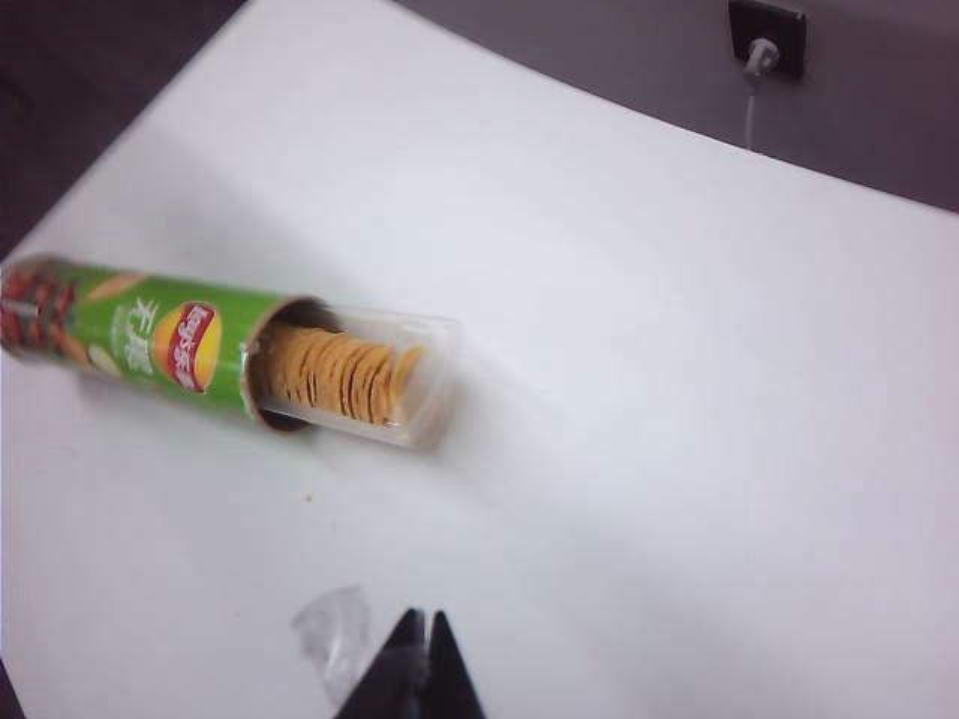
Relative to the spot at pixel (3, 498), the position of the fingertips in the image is lower.
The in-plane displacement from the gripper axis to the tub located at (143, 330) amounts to 16.2 cm left and 8.0 cm down.
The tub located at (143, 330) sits 28.7 cm from the gripper's fingertips.
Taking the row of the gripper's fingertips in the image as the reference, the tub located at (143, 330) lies above it.
